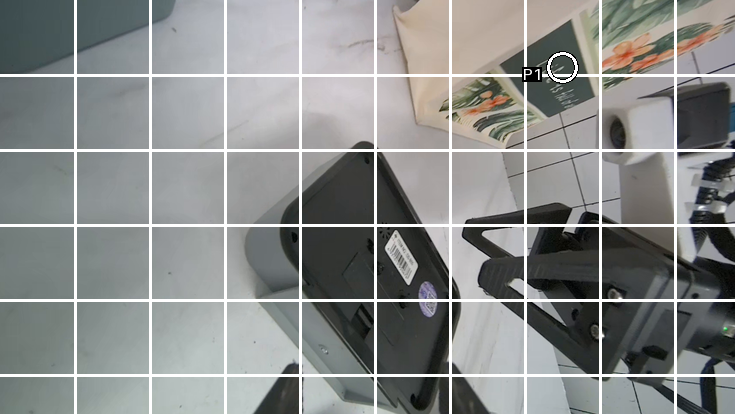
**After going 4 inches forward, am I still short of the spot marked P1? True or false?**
True

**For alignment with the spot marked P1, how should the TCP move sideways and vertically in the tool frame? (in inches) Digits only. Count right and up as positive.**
[8.0, 3.0]

